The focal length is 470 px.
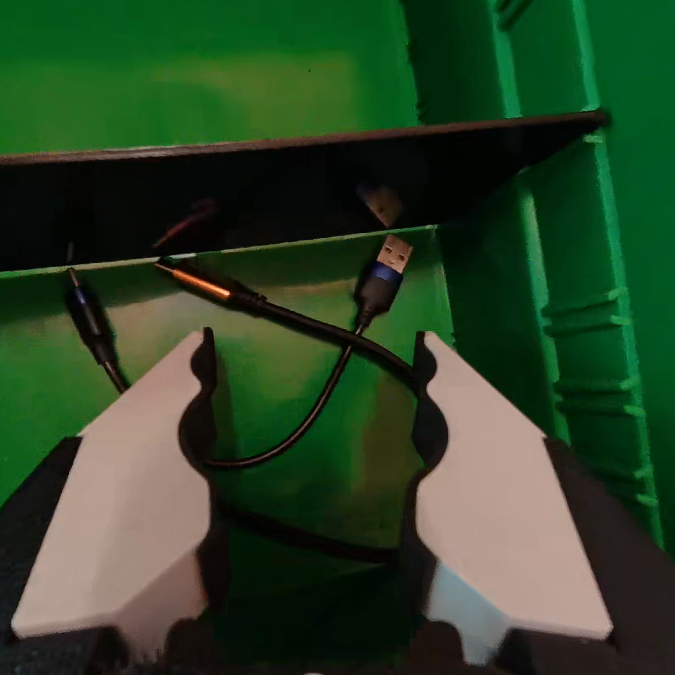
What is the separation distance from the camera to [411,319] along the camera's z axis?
0.19 metres

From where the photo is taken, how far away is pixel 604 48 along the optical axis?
0.12 m

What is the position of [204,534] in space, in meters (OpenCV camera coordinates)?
(-0.021, 0.031, 0.069)

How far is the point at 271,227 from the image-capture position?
0.16 metres

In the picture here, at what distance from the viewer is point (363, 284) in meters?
0.18

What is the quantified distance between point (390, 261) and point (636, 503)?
11.1cm

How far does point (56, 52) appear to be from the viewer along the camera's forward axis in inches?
6.75

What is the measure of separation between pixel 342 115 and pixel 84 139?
95 mm

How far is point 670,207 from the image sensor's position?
0.11 m

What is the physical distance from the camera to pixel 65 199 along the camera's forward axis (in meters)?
0.11

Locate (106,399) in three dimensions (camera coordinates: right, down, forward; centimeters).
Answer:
(-8.3, 2.3, 16.2)

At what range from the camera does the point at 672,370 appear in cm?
11.4

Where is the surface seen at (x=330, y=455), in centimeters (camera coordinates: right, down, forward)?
(-0.3, 4.7, 17.8)

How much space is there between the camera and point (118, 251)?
0.15m

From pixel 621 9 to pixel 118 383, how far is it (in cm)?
17.1

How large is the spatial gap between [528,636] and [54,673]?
0.06 metres

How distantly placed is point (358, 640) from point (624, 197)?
0.477 ft

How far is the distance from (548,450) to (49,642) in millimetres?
86
